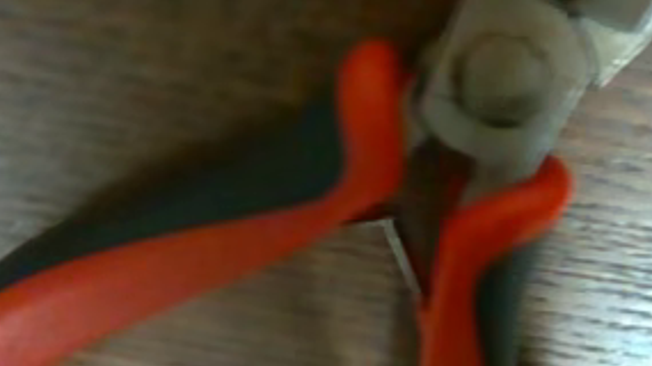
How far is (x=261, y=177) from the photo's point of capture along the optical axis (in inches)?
3.02

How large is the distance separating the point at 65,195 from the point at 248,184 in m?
0.02

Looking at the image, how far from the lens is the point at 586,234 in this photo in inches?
3.03

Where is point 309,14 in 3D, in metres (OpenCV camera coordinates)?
(-0.001, -0.016, 0.073)

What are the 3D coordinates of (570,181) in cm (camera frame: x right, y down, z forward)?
(2.5, 0.0, 7.3)

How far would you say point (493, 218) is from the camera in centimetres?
7.2

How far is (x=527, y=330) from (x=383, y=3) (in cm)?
4.1

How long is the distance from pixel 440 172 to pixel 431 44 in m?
0.01

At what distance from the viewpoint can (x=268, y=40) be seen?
2.94 inches

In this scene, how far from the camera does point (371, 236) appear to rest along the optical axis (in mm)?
81

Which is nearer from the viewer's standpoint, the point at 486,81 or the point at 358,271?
the point at 486,81

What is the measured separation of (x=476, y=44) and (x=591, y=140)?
1.8 cm

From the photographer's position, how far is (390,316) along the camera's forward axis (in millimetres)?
86

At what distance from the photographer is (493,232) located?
7.3 centimetres

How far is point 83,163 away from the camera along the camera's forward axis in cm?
8.6

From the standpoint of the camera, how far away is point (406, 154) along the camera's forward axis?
72 millimetres

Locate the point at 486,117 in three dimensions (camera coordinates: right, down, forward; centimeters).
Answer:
(1.5, -0.6, 6.6)

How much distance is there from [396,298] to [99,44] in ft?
0.14
